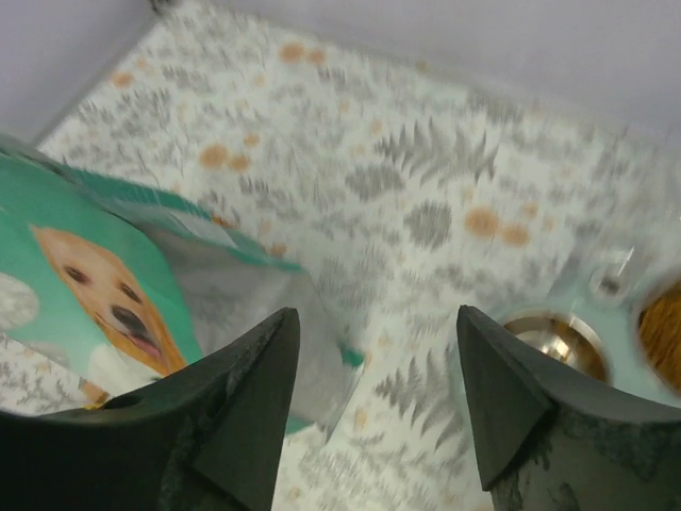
the patterned cloth at (425, 181) distance from viewpoint = 55.7 cm.
farther object (pixel (466, 40) | the pale double bowl at (616, 319)) = Pixel (466, 40).
the teal bag at (63, 256) camera distance = 24.0 cm.
less depth (pixel (173, 472) vs pixel (445, 166)) = Pixel (173, 472).
